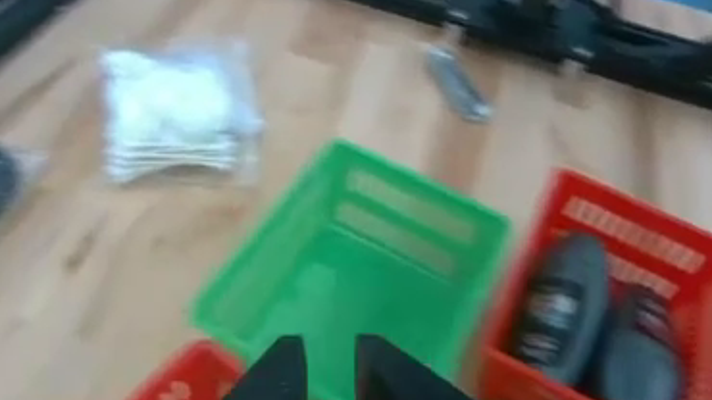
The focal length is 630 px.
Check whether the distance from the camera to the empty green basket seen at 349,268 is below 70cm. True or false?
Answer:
True
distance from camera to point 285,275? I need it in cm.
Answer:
About 35.6cm
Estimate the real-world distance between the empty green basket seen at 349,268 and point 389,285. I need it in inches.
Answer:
About 1.0in
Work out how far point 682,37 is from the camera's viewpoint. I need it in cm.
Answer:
About 61.8cm
